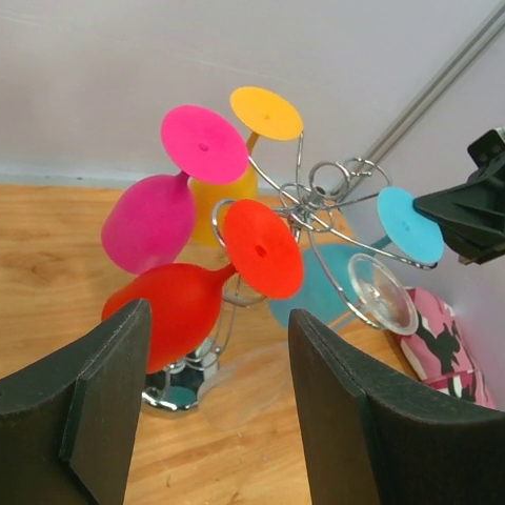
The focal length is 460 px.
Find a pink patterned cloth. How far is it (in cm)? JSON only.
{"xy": [432, 347], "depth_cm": 78.2}
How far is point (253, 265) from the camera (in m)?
0.297
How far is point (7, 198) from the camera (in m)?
0.651
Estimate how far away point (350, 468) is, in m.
0.076
